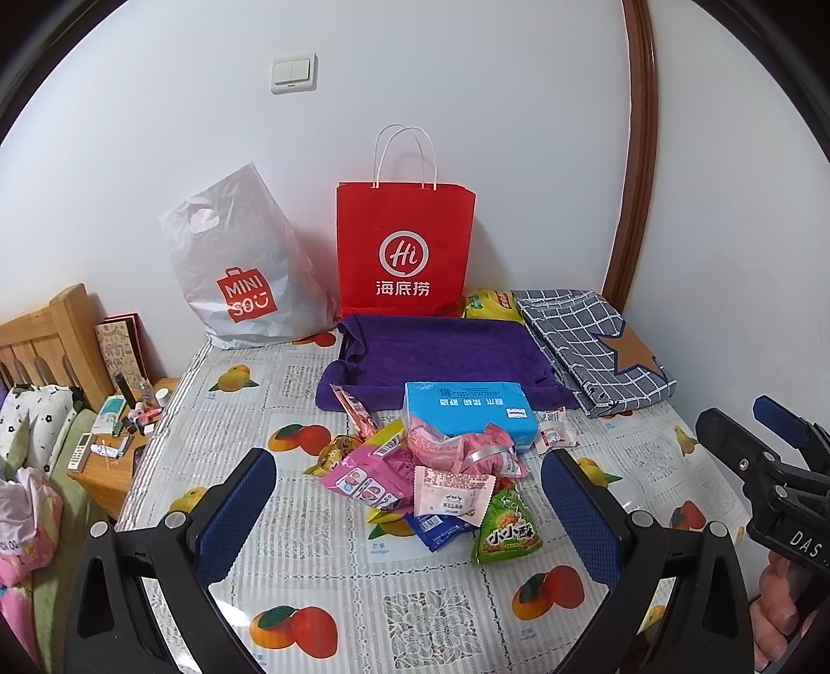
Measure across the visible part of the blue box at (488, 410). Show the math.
Real span ≈ 16.4 cm
Edge pixels: (405, 391), (536, 422)
Span in pixels = √((536 - 405)² + (422 - 391)²) = 135 px
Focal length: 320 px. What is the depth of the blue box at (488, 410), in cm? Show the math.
Distance = focal length × real span / span in pixels = 320 × 16.4 / 135 = 38.9 cm
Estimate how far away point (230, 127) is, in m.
0.425
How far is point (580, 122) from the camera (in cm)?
49.5
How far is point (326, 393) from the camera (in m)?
0.422
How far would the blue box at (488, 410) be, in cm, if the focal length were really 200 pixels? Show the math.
Distance = focal length × real span / span in pixels = 200 × 16.4 / 135 = 24.3 cm
